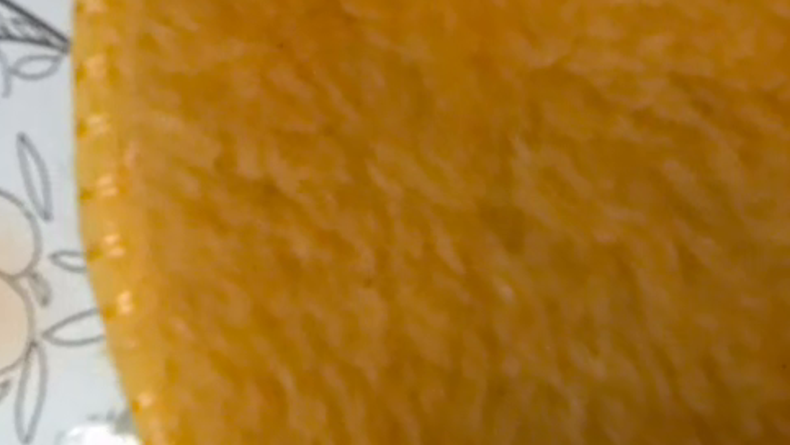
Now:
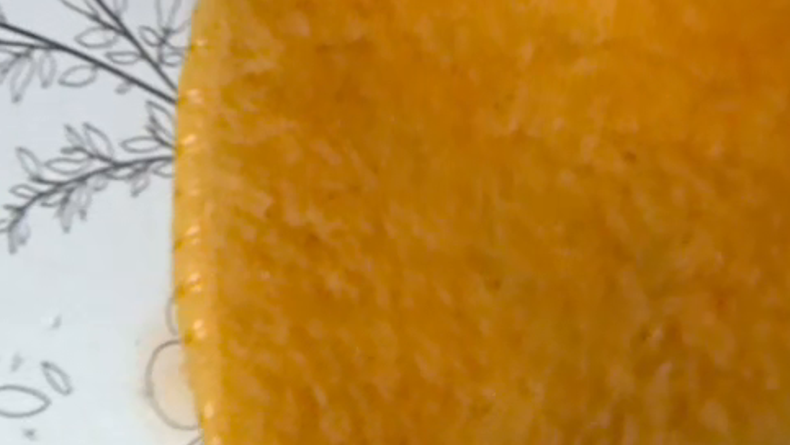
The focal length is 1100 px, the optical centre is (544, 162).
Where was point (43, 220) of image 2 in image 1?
out of view
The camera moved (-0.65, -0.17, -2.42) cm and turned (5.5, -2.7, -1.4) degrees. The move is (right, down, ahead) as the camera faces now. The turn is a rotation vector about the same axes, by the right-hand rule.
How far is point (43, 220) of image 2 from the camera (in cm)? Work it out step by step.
In image 1: out of view, so can't triangulate
Estimated depth ≈ 12.7 cm
